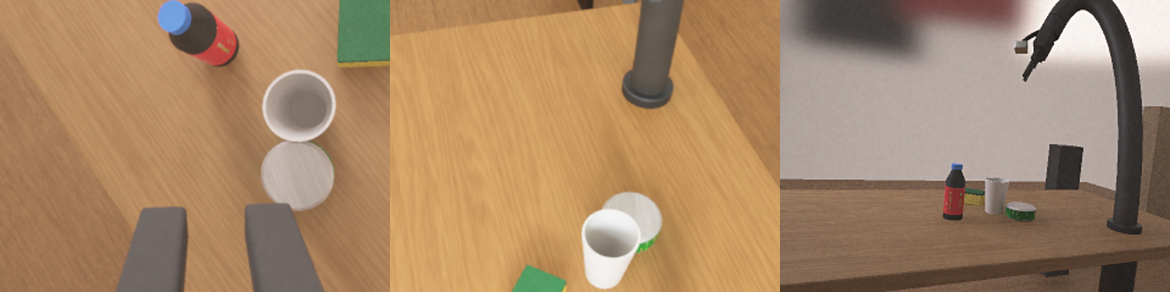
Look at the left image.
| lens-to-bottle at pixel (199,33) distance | 15.2 inches. |
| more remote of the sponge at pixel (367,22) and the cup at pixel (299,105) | The cup. |
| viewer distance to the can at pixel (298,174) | 16.9 inches. |
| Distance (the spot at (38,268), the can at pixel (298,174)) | 66.7 inches. |
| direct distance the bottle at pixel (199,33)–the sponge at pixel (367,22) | 7.1 inches. |
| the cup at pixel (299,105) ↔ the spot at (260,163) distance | 3.5 inches. |
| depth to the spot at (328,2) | 17.4 inches. |
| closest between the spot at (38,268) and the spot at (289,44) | The spot at (289,44). |
